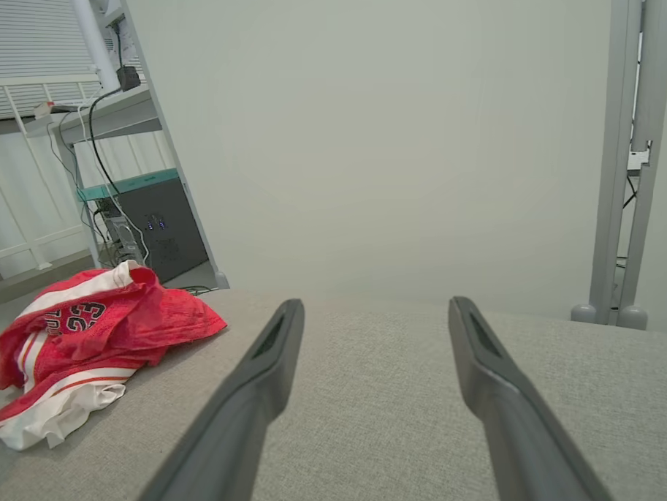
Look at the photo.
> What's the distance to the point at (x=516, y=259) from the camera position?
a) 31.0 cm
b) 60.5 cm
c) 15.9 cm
b)
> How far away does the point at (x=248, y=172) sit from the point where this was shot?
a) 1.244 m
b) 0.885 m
b)
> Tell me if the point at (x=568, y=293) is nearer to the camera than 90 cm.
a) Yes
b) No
a)
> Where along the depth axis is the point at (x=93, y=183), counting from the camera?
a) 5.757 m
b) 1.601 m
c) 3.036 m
b)
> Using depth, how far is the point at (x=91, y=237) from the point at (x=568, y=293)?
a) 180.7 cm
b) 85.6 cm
a)
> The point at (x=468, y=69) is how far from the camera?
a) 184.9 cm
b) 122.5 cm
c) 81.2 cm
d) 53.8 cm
d)
